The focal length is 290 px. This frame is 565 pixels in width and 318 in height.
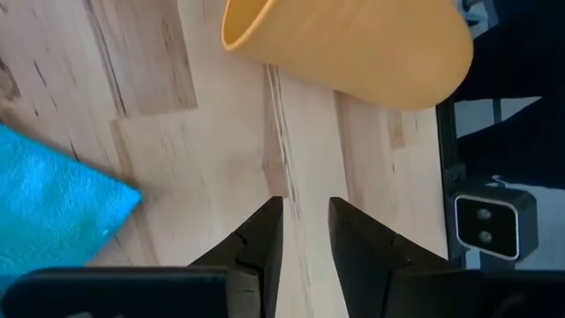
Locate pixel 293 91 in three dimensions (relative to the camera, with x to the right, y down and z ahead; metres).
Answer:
(0.006, -0.045, 0.185)

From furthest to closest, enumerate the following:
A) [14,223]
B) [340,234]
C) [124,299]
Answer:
[14,223], [340,234], [124,299]

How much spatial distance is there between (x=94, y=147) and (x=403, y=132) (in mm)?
207

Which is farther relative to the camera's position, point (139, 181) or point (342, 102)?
point (342, 102)

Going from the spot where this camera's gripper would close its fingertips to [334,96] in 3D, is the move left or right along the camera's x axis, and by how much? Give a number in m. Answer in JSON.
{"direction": "right", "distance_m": 0.024}

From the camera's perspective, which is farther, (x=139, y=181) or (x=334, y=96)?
(x=334, y=96)

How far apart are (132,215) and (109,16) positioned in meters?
0.10

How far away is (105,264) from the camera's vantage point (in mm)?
146

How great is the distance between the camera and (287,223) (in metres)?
0.19

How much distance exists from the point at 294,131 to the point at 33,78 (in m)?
0.14

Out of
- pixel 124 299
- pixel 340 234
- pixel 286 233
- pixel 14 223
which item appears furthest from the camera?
pixel 286 233

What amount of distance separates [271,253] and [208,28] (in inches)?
5.49

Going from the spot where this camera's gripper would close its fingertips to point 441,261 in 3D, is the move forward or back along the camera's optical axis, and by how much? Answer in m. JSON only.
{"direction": "back", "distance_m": 0.047}

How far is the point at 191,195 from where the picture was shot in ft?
0.53

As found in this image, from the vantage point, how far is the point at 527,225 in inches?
7.87

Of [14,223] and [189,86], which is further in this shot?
[189,86]

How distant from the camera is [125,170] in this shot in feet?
0.48

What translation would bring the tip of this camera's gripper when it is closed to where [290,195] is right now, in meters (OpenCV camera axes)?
(-0.006, 0.003, 0.079)

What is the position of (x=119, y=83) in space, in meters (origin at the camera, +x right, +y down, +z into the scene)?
(-0.084, -0.040, 0.145)

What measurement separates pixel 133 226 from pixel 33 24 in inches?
4.14

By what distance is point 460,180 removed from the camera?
244mm

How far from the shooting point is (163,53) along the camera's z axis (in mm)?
152

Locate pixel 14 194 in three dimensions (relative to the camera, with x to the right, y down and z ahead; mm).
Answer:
(-119, 15, 124)

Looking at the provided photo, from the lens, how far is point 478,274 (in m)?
0.04

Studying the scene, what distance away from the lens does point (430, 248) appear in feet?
0.81

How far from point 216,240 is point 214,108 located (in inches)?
3.07

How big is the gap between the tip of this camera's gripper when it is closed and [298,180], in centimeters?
8.1
